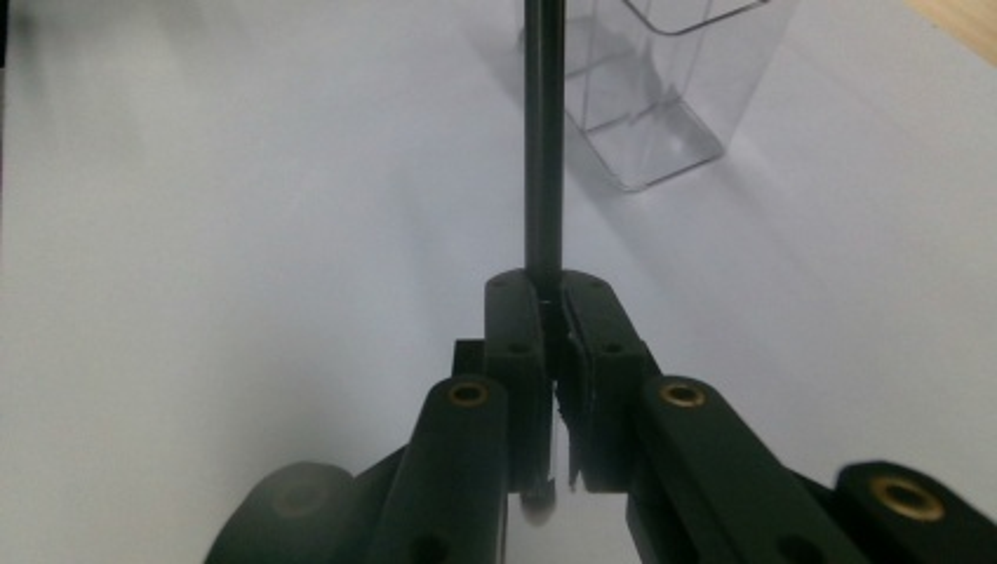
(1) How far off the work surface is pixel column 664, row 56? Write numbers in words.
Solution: Eight centimetres.
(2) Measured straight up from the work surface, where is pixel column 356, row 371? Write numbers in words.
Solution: Zero centimetres.
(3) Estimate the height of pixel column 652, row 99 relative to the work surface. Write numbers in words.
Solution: Six centimetres.
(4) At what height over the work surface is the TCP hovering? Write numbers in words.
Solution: Ten centimetres.
